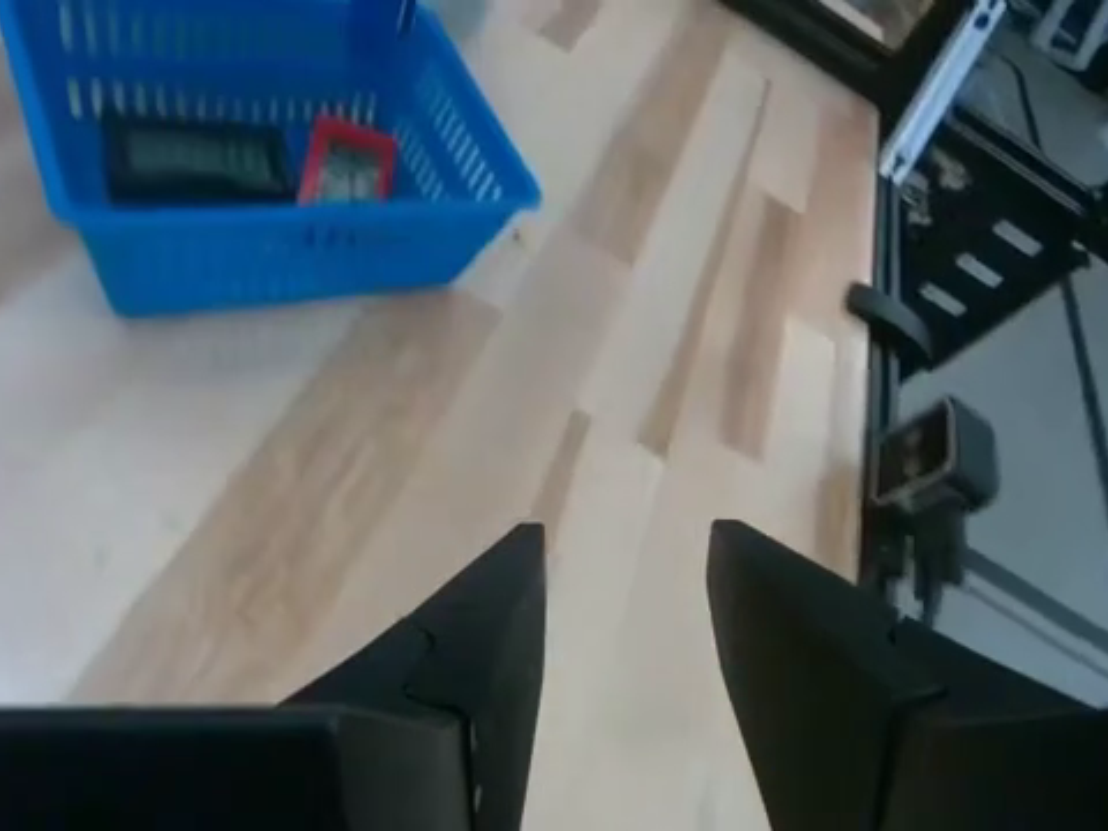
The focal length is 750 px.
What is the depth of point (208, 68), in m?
0.28
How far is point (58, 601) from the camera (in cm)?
19.4
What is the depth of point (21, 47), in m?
0.21
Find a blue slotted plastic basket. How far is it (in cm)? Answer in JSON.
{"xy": [273, 61], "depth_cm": 29.1}
